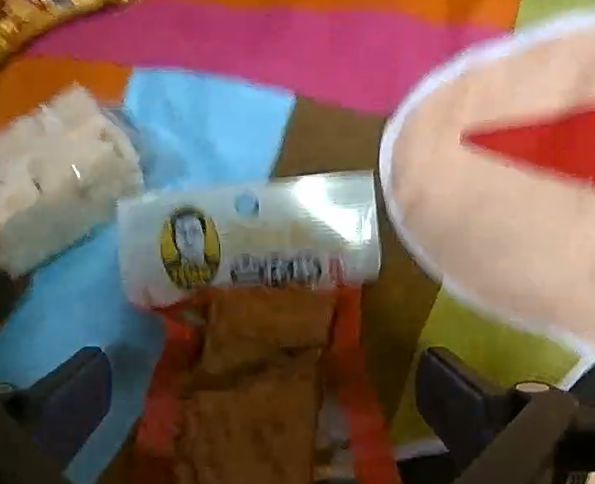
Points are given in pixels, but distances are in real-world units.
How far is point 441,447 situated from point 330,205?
0.075 meters

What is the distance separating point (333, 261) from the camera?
0.576 feet

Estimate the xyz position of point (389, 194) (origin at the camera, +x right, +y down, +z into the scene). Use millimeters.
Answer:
(29, -15, 188)

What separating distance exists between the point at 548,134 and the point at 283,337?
0.104m

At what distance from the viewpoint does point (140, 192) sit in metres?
0.186

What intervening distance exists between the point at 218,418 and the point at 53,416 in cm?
4.7

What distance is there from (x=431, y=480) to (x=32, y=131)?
153mm

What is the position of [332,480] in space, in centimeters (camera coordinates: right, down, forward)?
(0.8, 5.4, 13.1)

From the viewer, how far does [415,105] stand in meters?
0.190

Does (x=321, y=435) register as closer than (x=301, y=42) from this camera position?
Yes

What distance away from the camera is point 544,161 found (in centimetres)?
17.9

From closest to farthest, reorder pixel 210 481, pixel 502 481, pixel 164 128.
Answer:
pixel 502 481 < pixel 210 481 < pixel 164 128

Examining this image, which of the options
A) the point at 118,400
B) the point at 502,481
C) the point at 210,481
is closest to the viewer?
the point at 502,481

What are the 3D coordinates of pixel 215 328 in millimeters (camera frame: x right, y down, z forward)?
(-22, 23, 163)

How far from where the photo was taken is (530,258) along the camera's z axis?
174mm

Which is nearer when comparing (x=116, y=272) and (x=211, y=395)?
(x=211, y=395)

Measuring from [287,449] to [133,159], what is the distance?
9.8 cm

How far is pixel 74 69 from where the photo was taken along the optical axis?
0.210 m

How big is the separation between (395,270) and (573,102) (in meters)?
0.079

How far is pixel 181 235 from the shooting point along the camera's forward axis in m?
0.176

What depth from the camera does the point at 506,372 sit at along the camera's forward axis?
163 mm

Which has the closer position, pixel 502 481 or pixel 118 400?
pixel 502 481

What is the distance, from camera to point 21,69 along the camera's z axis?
8.45 inches
